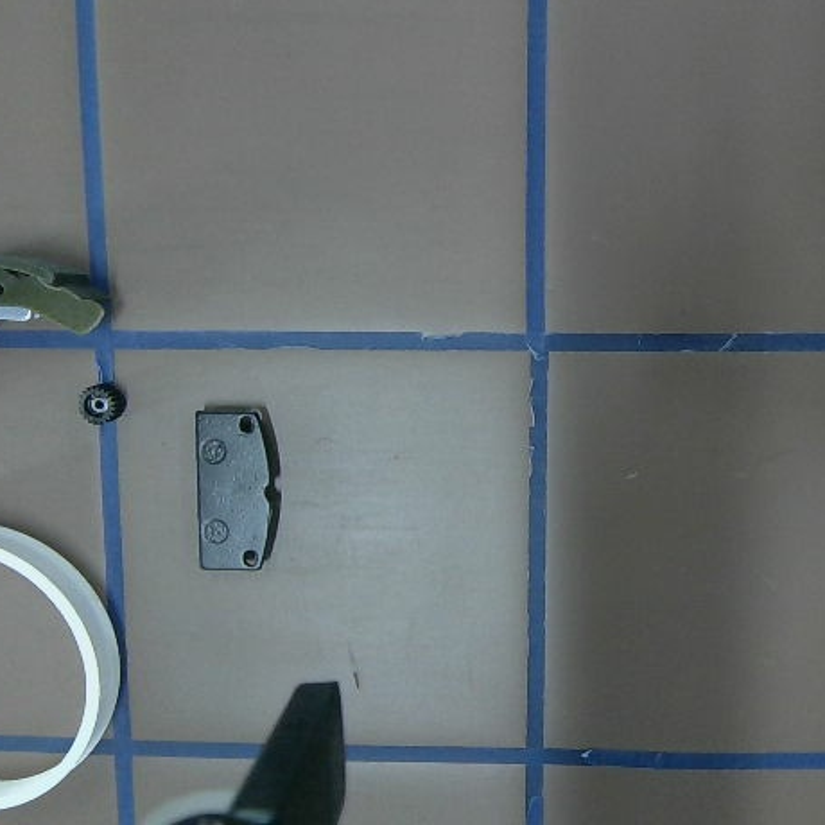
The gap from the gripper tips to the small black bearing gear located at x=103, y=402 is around 38 cm.
